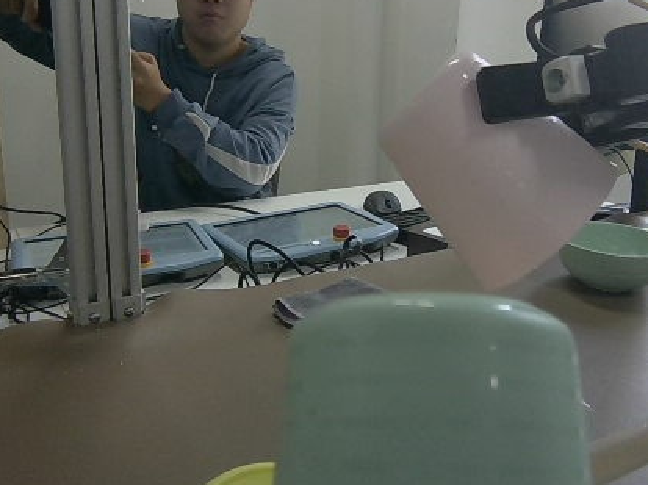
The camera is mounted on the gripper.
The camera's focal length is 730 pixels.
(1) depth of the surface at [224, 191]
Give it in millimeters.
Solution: The surface at [224, 191] sits about 1531 millimeters away.
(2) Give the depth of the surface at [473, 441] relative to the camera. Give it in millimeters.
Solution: About 100 millimeters.
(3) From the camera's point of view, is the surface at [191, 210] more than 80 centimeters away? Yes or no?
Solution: Yes.
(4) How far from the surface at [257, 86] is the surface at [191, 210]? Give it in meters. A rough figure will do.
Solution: It comes to 0.33 meters.
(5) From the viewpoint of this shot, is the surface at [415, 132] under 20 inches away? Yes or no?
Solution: Yes.
